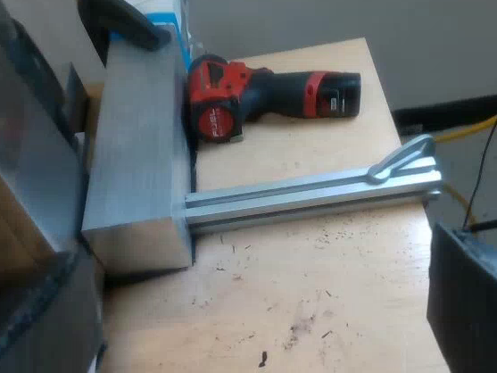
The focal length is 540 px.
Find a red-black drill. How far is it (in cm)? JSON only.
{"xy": [230, 94], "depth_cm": 57.5}
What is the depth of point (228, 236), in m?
0.526
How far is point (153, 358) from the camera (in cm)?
45.6
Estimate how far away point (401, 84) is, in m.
1.372
